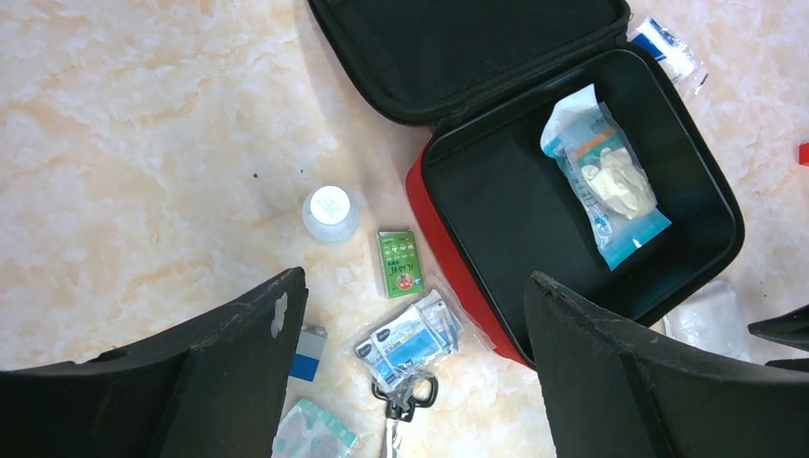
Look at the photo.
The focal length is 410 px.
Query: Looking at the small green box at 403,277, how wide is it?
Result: I'd put it at 0.036 m.
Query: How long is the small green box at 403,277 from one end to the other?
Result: Somewhere around 0.059 m.
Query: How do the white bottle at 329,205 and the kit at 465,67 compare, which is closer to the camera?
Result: The white bottle, it seems.
